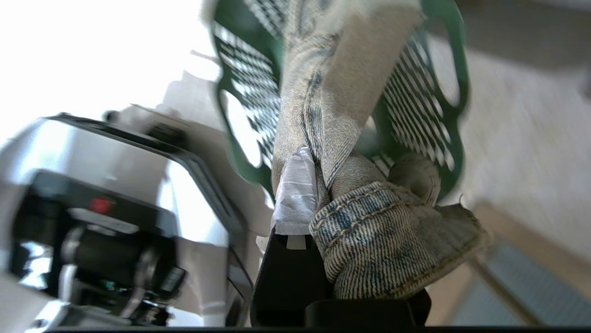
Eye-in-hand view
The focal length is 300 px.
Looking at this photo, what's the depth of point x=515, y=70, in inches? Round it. 26 in
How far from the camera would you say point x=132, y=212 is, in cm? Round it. 52 cm
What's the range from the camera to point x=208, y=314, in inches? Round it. 22 in
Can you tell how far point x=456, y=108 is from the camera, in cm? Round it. 39 cm
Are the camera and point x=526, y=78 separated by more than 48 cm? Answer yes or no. yes
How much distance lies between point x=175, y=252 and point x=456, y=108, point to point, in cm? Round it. 51 cm
